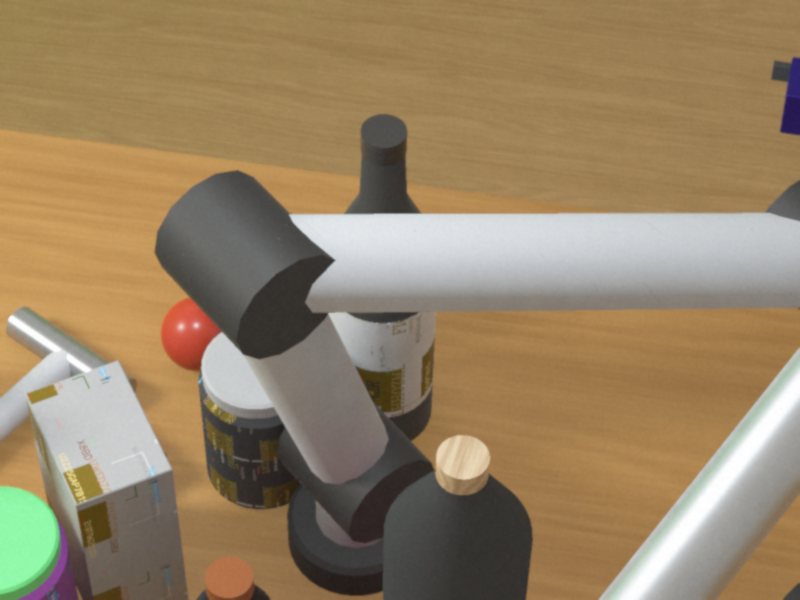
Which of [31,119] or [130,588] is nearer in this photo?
[130,588]

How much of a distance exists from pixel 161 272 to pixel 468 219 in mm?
513

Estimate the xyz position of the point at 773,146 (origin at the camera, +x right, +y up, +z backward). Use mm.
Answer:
(518, 213, -2970)

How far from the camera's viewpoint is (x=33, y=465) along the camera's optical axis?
156.8 cm

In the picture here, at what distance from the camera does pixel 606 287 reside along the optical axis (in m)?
1.23

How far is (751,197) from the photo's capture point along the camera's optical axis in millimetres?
2910

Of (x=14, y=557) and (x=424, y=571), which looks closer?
(x=424, y=571)

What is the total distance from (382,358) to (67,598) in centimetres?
27.3

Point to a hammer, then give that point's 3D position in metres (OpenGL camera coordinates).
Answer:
(52,366), at (-0.259, -0.049, -1.593)

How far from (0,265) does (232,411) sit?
322mm

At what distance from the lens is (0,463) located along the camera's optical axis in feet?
5.15

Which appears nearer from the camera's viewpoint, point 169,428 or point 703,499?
point 703,499

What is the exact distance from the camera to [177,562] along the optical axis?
1.44 metres

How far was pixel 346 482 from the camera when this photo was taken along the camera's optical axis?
4.638 ft

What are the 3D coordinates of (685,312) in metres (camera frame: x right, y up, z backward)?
(0.222, -0.010, -1.666)

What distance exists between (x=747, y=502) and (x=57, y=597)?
556mm

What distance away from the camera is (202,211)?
3.928 feet

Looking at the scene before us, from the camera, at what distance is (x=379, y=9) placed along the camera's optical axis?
10.275ft
